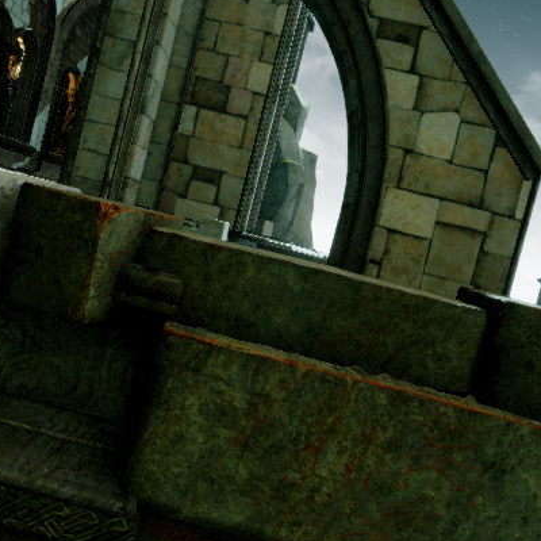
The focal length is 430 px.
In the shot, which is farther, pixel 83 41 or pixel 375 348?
pixel 83 41

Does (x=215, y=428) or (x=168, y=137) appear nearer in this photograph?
(x=215, y=428)

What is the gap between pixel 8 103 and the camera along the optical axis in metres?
13.7

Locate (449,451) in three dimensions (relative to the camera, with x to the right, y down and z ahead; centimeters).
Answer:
(71, 71, 179)

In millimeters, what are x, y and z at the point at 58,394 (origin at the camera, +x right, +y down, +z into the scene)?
(-950, 550, 1965)

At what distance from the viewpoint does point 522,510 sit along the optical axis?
1818 mm

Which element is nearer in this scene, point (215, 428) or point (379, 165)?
point (215, 428)

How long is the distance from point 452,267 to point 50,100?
999 centimetres

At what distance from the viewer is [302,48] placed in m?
17.9

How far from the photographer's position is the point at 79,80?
11.5m

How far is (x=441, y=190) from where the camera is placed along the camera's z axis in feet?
18.8

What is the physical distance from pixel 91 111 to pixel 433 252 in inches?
195

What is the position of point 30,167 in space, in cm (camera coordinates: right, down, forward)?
(-588, -255, 1033)

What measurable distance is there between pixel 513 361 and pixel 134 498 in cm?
164

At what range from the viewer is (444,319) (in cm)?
184

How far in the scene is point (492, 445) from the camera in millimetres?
1789

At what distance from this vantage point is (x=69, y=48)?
1072cm

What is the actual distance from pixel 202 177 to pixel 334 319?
862cm

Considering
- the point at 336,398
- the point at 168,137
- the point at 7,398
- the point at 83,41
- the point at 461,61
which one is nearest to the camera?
the point at 336,398

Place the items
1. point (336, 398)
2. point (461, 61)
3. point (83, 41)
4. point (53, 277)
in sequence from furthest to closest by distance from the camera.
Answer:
point (83, 41), point (461, 61), point (336, 398), point (53, 277)

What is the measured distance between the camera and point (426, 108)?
5.65m

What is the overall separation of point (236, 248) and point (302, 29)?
14.3 m

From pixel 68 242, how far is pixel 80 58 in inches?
478
